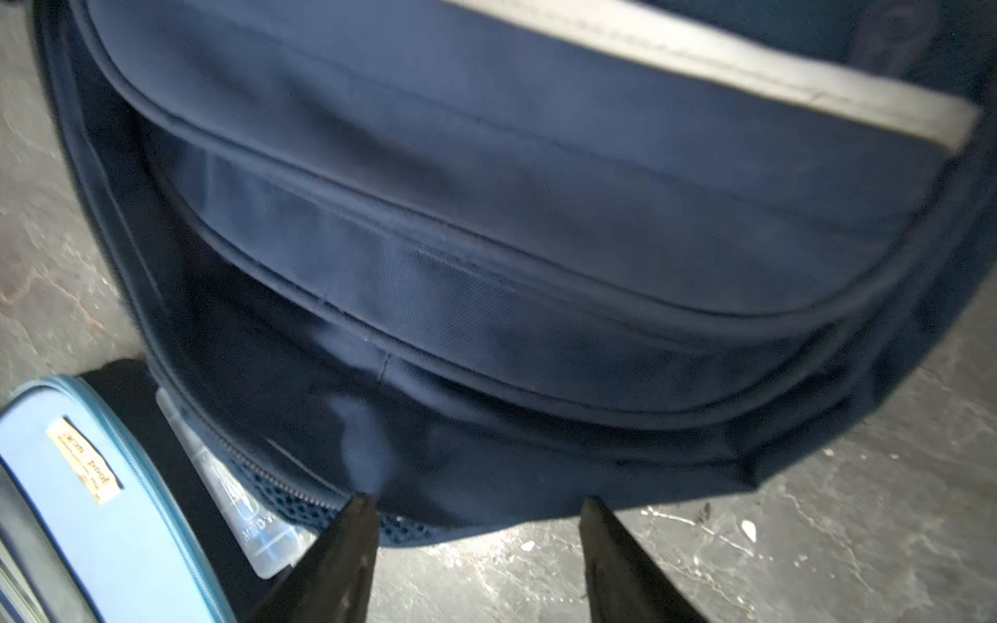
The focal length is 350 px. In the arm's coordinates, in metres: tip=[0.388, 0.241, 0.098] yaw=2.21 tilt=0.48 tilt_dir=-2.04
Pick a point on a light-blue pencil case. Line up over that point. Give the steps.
Light-blue pencil case: at (81, 512)
Spot straight below the gripper: (515, 409)
Error right in the picture ≈ -0.249 m
Error up in the picture ≈ -0.064 m
Picture right, in the arm's axes = (cos(yaw), sin(yaw)) = (cos(2.21), sin(2.21)) = (-0.597, 0.803)
Picture up, in the arm's axes = (-sin(yaw), cos(yaw)) = (-0.803, -0.597)
Move = error right × picture right + error up × picture up = -0.249 × (-0.597, 0.803) + (-0.064) × (-0.803, -0.597) = (0.200, -0.162) m
New position = tip + move = (0.388, 0.241) + (0.200, -0.162) = (0.588, 0.079) m
Length of the move = √(0.200² + (-0.162)²) = 0.257 m
Lined up before the move (within 0.02 m)? 0.257 ≥ 0.02, so no
